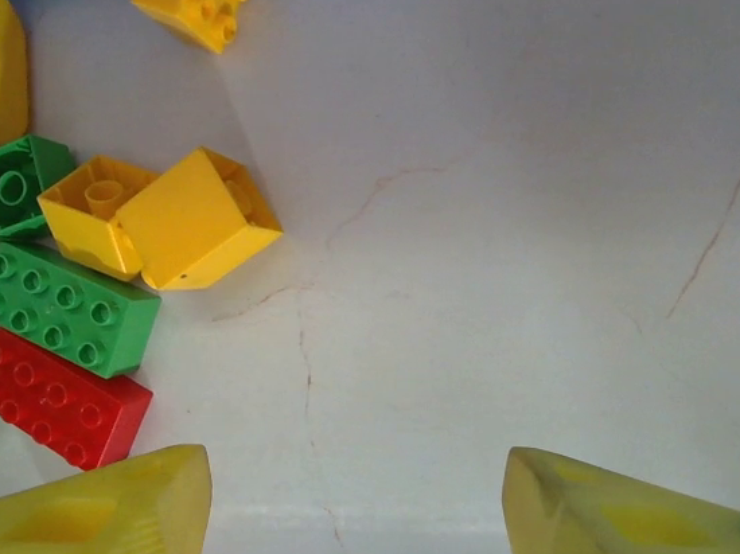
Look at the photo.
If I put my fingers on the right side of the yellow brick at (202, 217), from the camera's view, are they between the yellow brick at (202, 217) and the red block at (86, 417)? no
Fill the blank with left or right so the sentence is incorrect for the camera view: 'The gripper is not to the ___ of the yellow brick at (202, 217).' right
